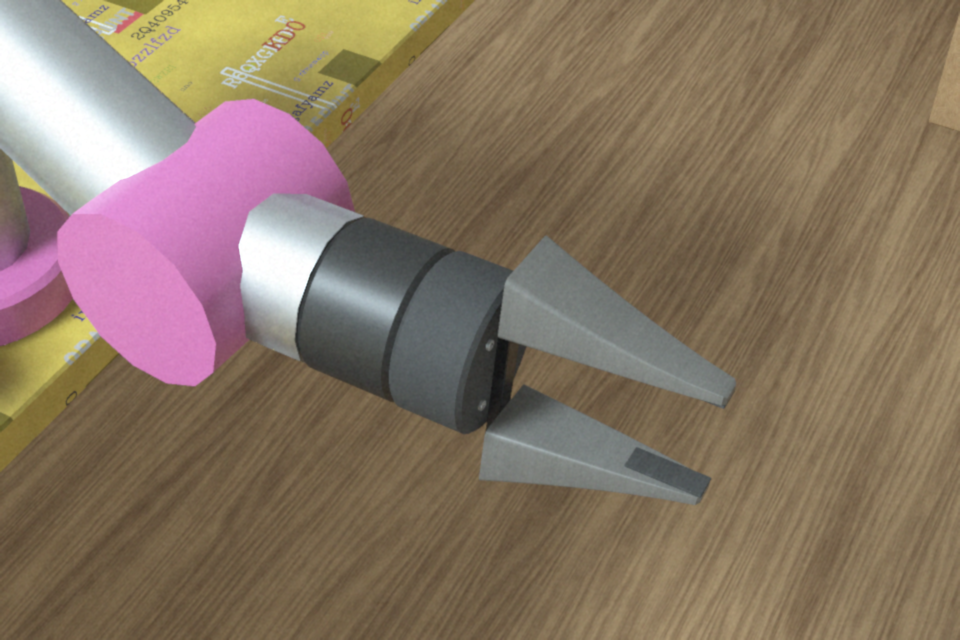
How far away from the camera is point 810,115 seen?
2318 mm

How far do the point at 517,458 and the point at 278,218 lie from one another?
149mm

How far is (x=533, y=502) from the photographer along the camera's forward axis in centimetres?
175.0

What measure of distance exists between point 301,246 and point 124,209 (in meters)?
0.077

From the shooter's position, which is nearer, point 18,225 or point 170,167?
point 170,167

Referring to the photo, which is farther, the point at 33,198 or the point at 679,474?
the point at 33,198

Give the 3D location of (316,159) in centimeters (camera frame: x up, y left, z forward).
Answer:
(7.4, 7.5, 68.3)

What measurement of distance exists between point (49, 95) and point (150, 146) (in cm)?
5.4

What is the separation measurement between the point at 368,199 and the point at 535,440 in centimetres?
153.2

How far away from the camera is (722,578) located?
1.677 m

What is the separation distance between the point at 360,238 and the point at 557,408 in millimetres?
116

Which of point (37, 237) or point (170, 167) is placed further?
point (37, 237)

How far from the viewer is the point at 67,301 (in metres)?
0.897

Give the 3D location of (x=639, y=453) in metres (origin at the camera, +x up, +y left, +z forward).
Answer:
(-0.058, -0.069, 0.642)

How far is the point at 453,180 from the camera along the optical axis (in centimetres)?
218.3

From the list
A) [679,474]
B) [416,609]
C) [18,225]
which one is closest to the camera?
[679,474]

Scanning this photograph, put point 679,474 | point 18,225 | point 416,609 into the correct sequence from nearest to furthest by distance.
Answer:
point 679,474 → point 18,225 → point 416,609

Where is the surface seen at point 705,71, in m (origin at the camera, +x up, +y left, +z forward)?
(0.403, -0.366, 2.399)

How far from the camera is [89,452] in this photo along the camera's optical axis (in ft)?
5.878

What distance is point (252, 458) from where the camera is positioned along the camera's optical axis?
5.873 feet

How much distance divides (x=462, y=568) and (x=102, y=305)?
1.052m

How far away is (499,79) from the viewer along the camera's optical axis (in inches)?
93.34

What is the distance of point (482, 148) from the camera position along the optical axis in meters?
2.240
